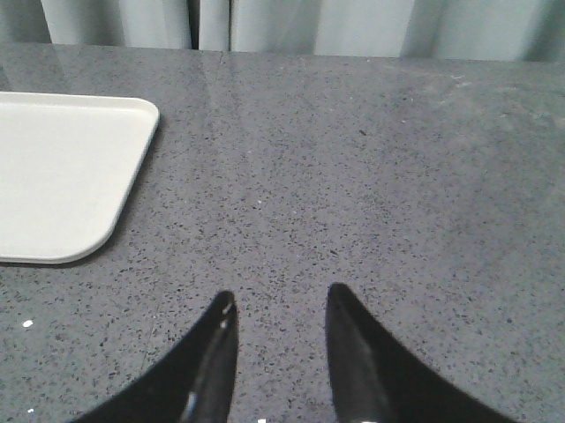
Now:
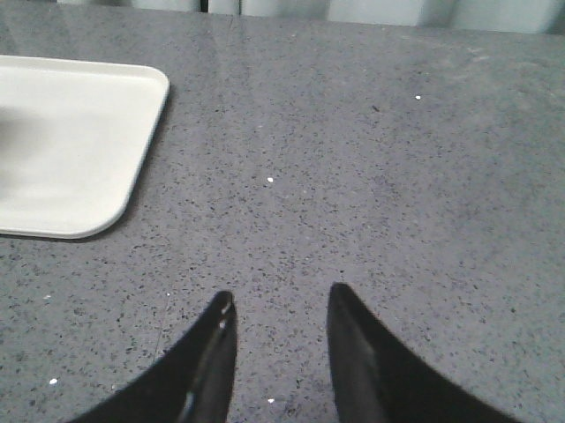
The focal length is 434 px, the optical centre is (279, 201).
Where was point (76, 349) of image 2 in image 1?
[56, 376]
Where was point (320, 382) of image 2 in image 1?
[313, 400]
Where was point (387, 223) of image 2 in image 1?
[378, 239]
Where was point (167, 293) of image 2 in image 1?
[153, 316]
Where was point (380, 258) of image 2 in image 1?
[372, 274]
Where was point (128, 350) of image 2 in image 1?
[111, 375]
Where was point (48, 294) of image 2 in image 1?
[29, 321]
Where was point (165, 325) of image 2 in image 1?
[150, 348]
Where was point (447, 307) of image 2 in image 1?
[442, 321]
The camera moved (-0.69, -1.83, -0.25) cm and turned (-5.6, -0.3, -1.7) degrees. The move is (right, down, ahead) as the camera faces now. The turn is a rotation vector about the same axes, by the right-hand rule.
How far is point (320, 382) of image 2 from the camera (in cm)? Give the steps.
Match in image 1: (313, 400)
Lens distortion: small
Without the rotation = (313, 400) rotated by (5.6, 0.3, 1.7) degrees = (309, 352)
Shift in y = 352 - 382 = -30 px
Pixels from centre = 352 - 201 = 151 px
Depth = (focal length · move down - pixels from centre · move ahead) / shift = (434 · (-1.83) - 151 · (-0.25)) / (-30) = (-794.22 - (-37.75)) / (-30) = -756.47 / (-30) = 25.2 cm
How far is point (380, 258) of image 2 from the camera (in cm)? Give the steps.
Match in image 1: (372, 274)
Lens distortion: small
Without the rotation = (372, 274) rotated by (5.6, 0.3, 1.7) degrees = (372, 234)
Shift in y = 234 - 258 = -24 px
Pixels from centre = 234 - 201 = 33 px
Depth = (focal length · move down - pixels from centre · move ahead) / shift = (434 · (-1.83) - 33 · (-0.25)) / (-24) = (-794.22 - (-8.25)) / (-24) = -785.97 / (-24) = 32.7 cm
